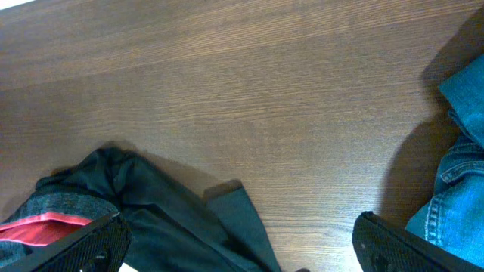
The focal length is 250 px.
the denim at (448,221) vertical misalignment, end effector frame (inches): down 5
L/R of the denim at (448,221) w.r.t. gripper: right
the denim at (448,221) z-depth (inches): 10
